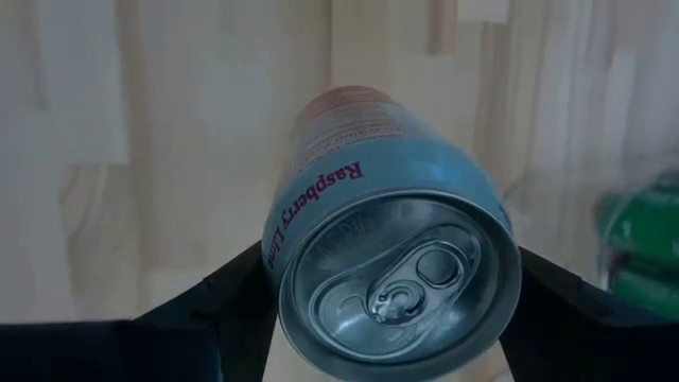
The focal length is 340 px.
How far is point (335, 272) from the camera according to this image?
3.09 inches

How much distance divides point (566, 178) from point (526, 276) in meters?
0.261

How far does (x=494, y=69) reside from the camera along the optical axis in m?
0.267

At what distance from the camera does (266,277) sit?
0.274 ft

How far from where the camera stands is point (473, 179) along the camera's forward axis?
7.9 cm

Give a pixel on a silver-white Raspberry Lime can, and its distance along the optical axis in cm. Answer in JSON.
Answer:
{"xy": [387, 255], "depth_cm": 7.8}

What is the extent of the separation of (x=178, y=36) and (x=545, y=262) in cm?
24.7

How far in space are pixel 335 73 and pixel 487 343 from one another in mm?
209

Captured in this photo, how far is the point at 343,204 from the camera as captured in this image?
0.234 ft

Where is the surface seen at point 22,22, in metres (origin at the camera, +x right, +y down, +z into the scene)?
(-0.200, -0.106, 0.214)

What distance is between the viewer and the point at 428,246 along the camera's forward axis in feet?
0.258

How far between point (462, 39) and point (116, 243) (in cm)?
29.4

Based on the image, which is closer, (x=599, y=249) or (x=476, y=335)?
(x=476, y=335)

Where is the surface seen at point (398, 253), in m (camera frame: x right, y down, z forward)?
(0.012, 0.013, 0.078)

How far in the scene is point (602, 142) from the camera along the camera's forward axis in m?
0.293

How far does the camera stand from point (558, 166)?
0.290 metres

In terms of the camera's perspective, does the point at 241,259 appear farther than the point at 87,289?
No

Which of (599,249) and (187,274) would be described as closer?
(187,274)
